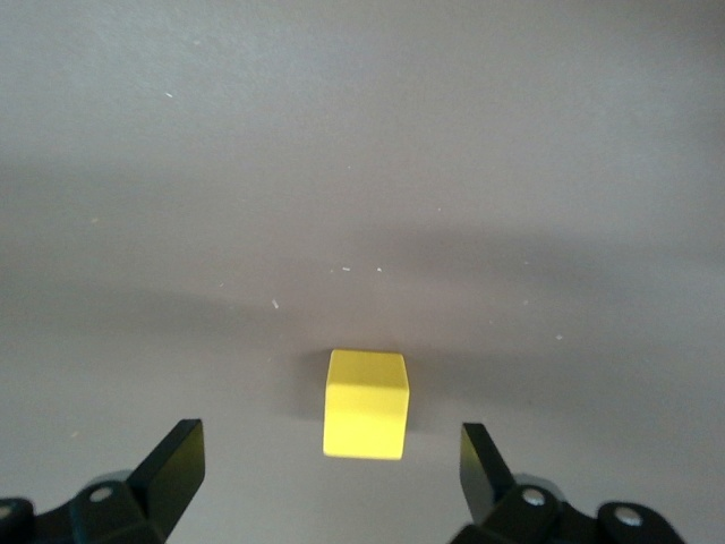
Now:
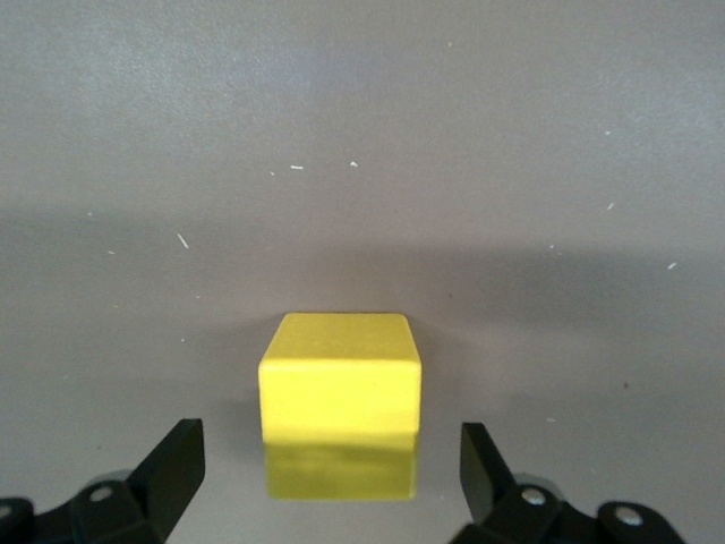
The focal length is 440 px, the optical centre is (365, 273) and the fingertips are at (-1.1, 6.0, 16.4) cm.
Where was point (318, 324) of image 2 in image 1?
[353, 359]
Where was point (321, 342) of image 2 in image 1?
[354, 373]
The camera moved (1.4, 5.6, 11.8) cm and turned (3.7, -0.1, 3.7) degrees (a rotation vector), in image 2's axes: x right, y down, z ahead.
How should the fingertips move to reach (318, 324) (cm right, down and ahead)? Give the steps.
Same point in image 1: (353, 359)
Lens distortion: small
With the camera's turn undone = (353, 359) rotated by (-3.7, 0.1, -3.7) degrees = (360, 389)
Parallax in y = 389 - 324 = 65 px
Pixels from centre = 389 - 273 = 116 px
Depth = (focal length * move down - pixels from centre * move ahead) / parallax = (440 * 5.6 - 116 * 11.8) / 65 = (2464 - 1368.8) / 65 = 1095.2 / 65 = 16.8 cm
Right of the camera = (x - centre x) * depth / focal length = (318 - 365) * 16.8 / 440 = -1.8 cm
Down from the camera = (y - centre y) * depth / focal length = (324 - 273) * 16.8 / 440 = 1.9 cm
From the fingertips = (right, down, depth) - fingertips = (-1.8, 1.9, 16.8) - (-1.1, 6.0, 16.4) = (-0.7, -4.1, 0.4) cm
If I closed now, would that point be between the fingertips? no
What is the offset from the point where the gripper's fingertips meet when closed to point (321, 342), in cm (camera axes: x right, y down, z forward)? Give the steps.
Same point in image 1: (354, 373)
Lens distortion: small
With the camera's turn undone = (354, 373) rotated by (-3.7, 0.1, -3.7) degrees = (362, 404)
Parallax in y = 404 - 342 = 62 px
Pixels from centre = 404 - 273 = 131 px
Depth = (focal length * move down - pixels from centre * move ahead) / parallax = (440 * 5.6 - 131 * 11.8) / 62 = (2464 - 1545.8) / 62 = 918.2 / 62 = 14.8 cm
Right of the camera = (x - centre x) * depth / focal length = (321 - 365) * 14.8 / 440 = -1.5 cm
Down from the camera = (y - centre y) * depth / focal length = (342 - 273) * 14.8 / 440 = 2.3 cm
From the fingertips = (right, down, depth) - fingertips = (-1.5, 2.3, 14.8) - (-1.1, 6.0, 16.4) = (-0.4, -3.7, -1.6) cm
If I closed now, would that point be between the fingertips? no
